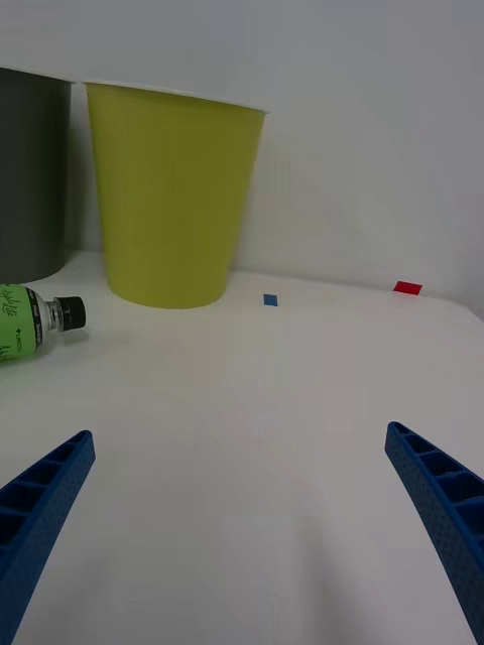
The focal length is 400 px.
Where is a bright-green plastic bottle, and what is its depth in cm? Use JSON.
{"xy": [21, 317], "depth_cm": 32.0}
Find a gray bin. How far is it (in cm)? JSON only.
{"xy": [30, 171], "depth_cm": 43.1}
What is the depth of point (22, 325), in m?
0.32
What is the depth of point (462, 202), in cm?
59.5
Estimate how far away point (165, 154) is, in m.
0.38
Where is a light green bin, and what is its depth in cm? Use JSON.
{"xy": [171, 190], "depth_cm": 40.5}
